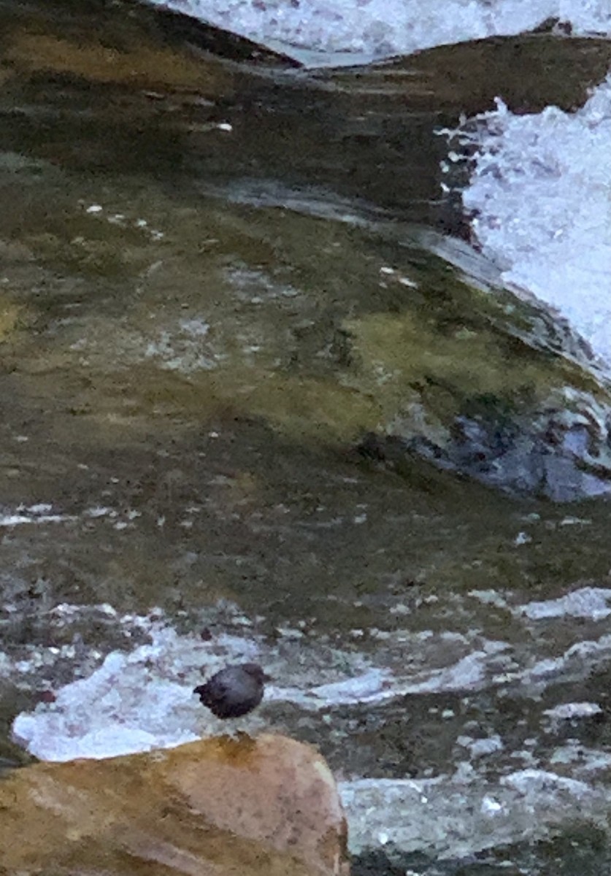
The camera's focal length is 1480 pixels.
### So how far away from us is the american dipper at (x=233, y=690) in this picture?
Somewhere near 302.2 cm.

